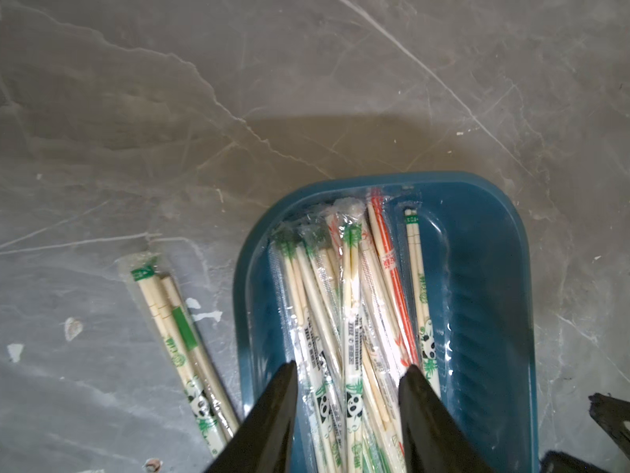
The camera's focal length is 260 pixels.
Query: So is the shallow teal-blue plastic storage box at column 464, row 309 left of the fingers, or right of them?
[A] right
[B] left
Result: A
Query: how far ahead along the gripper direction is the shallow teal-blue plastic storage box
[A] 200 mm
[B] 93 mm
[C] 432 mm
Result: B
